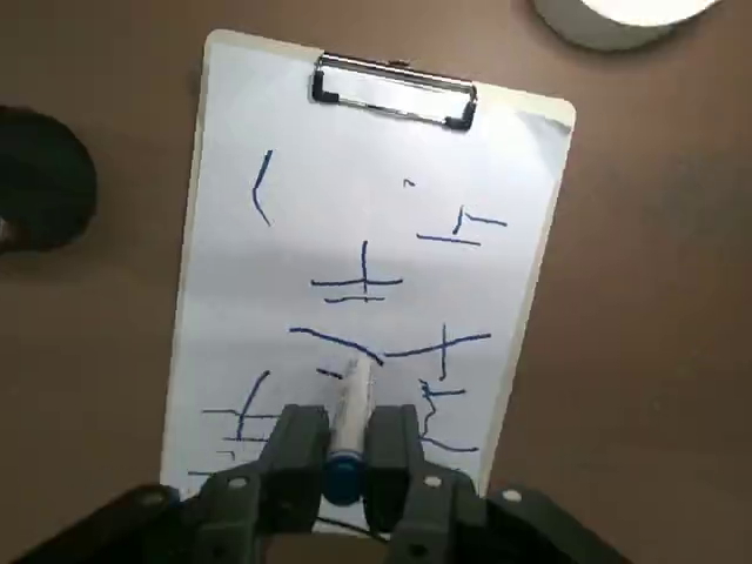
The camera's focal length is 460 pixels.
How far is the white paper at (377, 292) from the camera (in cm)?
29.2
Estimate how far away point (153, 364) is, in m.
0.291
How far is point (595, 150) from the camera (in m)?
0.280
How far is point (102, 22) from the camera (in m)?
0.256
